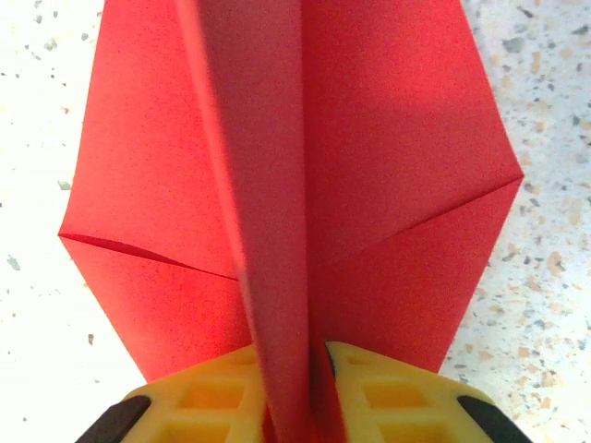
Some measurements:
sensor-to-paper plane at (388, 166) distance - 84 millimeters
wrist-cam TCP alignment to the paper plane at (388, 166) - Right: 20 millimeters, up: 47 millimeters
